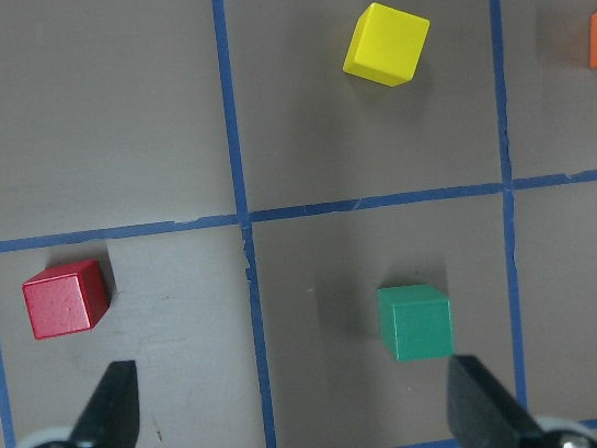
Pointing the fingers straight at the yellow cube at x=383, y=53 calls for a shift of 9 cm to the right and 13 cm up.
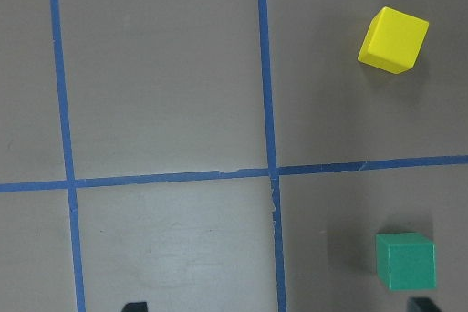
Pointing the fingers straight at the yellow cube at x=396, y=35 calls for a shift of 14 cm to the right and 15 cm up.
